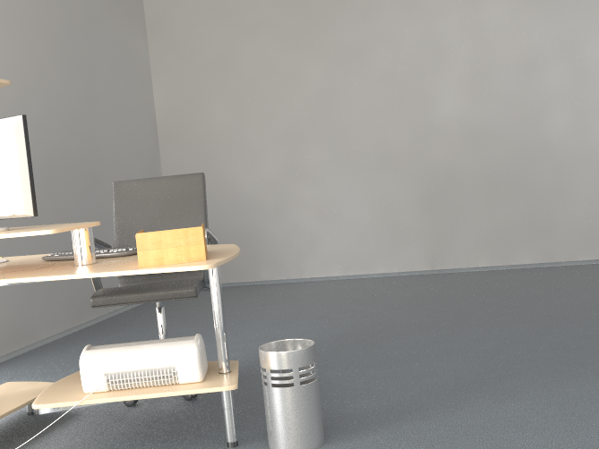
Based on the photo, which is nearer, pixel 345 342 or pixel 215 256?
pixel 215 256

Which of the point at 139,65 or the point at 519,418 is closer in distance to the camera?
the point at 519,418

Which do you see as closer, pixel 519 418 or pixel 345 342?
pixel 519 418

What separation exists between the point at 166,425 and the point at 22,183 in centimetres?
118

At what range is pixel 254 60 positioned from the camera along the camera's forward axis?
282 inches

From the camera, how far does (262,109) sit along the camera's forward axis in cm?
720

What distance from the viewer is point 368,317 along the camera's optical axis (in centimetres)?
522

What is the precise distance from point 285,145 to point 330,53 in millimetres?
914

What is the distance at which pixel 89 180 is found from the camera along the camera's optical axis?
621 centimetres

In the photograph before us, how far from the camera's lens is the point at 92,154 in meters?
6.29

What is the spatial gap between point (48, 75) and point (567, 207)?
424 centimetres

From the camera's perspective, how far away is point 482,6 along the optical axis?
663cm

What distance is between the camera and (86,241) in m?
2.96

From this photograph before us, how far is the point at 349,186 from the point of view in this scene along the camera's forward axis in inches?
278

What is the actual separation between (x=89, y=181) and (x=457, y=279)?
3042 millimetres

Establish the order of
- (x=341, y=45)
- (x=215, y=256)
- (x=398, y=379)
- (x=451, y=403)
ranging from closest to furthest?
(x=215, y=256), (x=451, y=403), (x=398, y=379), (x=341, y=45)

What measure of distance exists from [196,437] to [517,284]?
3458 millimetres

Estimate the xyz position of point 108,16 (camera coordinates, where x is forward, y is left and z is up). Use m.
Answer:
(6.73, 1.63, 1.78)

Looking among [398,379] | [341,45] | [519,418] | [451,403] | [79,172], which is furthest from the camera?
[341,45]

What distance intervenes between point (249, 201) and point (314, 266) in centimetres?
85

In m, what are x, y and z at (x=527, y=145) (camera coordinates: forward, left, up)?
(6.63, -1.90, 0.66)

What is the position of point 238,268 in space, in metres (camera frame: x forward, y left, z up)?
(7.40, 0.57, -0.41)

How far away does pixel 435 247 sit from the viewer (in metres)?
6.91
